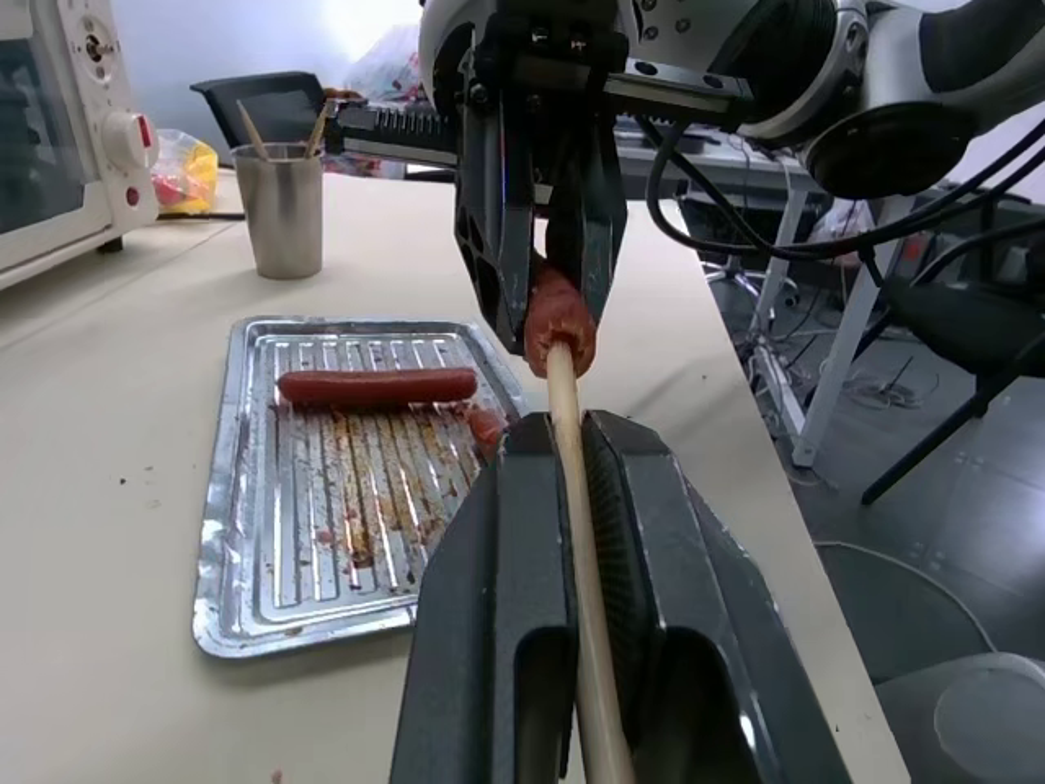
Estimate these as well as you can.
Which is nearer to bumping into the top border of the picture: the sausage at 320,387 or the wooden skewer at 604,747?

The sausage.

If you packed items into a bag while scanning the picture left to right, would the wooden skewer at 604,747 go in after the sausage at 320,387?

Yes.

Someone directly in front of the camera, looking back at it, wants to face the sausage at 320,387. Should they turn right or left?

Right.

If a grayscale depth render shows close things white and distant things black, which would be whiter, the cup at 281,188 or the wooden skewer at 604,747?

The wooden skewer.

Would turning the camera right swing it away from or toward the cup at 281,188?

Away from.

